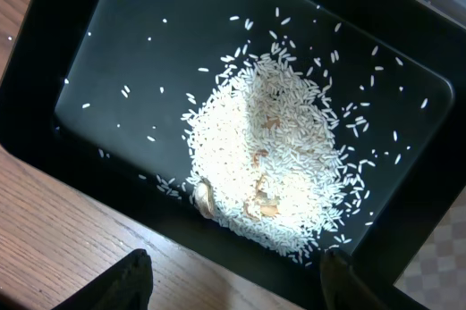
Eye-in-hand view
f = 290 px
To bring the jaws onto the black tray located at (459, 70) vertically in the wrist view, the gripper should travel 44 mm up.
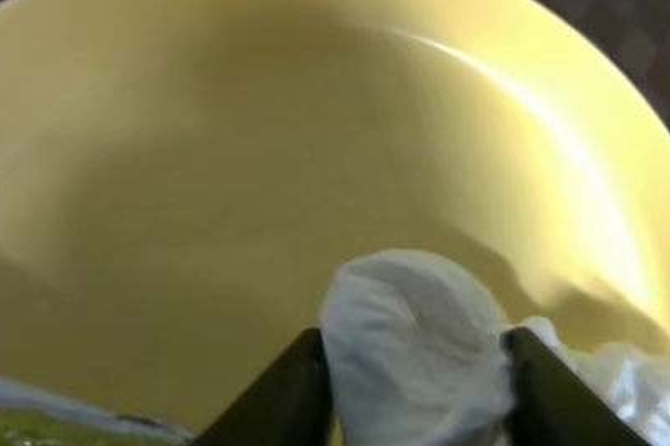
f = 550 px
To bring the jaws onto the plate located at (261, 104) vertically in the wrist view, the gripper should travel 30 mm up.
